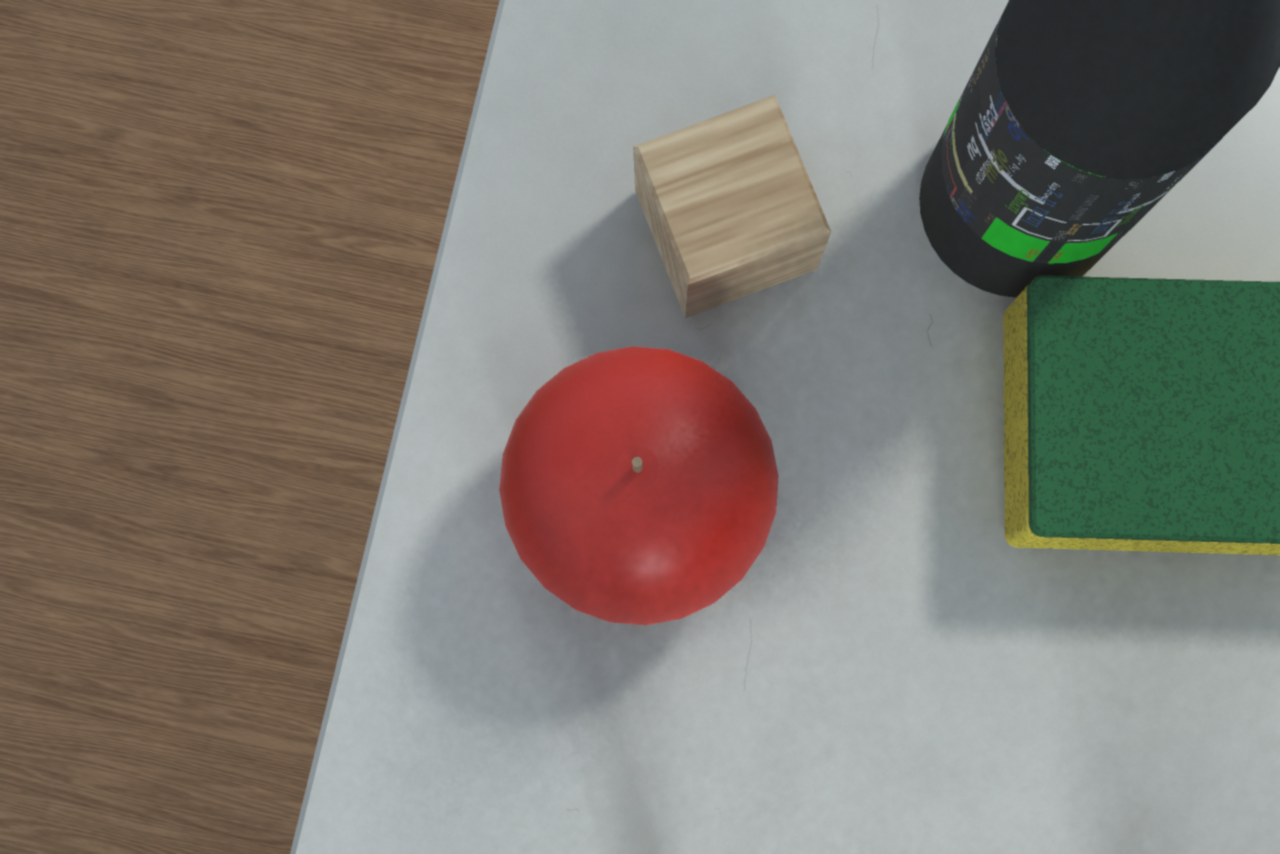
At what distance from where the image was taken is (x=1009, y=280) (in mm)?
480

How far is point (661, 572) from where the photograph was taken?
16.64 inches

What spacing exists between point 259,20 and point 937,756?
1177 millimetres

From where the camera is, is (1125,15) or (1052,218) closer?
(1125,15)

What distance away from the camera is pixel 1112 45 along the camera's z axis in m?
0.341

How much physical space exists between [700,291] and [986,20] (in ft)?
0.437

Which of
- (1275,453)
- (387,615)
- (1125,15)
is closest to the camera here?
(1125,15)

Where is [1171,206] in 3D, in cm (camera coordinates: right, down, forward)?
(16.2, -6.7, 50.1)

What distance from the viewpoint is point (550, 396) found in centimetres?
43.5

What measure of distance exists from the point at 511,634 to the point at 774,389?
4.21 inches

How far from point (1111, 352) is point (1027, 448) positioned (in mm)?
35

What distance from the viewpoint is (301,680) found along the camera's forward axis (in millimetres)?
1375

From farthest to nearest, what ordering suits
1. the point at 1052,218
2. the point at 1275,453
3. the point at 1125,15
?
the point at 1275,453 → the point at 1052,218 → the point at 1125,15

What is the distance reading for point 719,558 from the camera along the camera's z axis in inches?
16.81

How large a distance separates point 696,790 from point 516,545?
93mm

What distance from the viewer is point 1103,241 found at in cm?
44.1

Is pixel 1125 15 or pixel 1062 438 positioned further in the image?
pixel 1062 438

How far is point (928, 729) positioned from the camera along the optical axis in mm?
476

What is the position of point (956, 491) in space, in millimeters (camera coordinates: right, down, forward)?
(94, 19, 487)

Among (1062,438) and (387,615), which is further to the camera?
(387,615)

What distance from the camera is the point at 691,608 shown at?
1.440ft

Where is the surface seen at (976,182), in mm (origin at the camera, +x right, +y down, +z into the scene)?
(89, -64, 433)

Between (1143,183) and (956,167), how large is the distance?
0.221 ft
